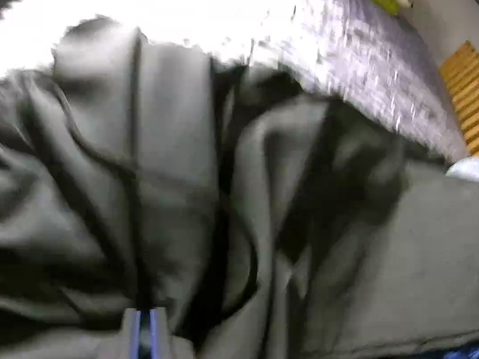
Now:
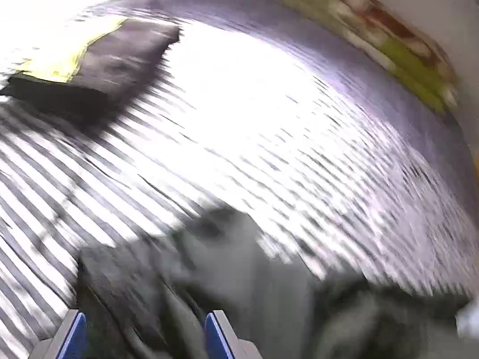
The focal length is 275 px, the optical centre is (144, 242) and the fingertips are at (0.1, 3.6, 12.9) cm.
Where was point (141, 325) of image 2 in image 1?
out of view
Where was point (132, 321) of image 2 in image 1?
out of view
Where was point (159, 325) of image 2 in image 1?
[21, 126]
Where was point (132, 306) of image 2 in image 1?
out of view
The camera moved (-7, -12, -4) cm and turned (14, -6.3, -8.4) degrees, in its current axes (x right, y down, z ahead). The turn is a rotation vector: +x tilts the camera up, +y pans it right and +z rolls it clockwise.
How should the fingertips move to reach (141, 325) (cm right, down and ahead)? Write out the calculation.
Match in image 1: out of view, so can't triangulate
Depth by eye ≈ 23.3 cm
Right of the camera ≈ -0.2 cm
Down from the camera ≈ 7.3 cm
From the fingertips = (right, down, depth) − fingertips = (-0.2, 7.3, 23.3) − (0.1, 3.6, 12.9) = (-0.3, 3.7, 10.4) cm
If I closed now, would that point be between the fingertips? no
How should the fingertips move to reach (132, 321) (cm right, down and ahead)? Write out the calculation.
Match in image 1: out of view, so can't triangulate
Depth by eye ≈ 23.5 cm
Right of the camera ≈ -1.1 cm
Down from the camera ≈ 6.9 cm
From the fingertips = (right, down, depth) − fingertips = (-1.1, 6.9, 23.5) − (0.1, 3.6, 12.9) = (-1.2, 3.3, 10.6) cm
If I closed now, would that point be between the fingertips? no
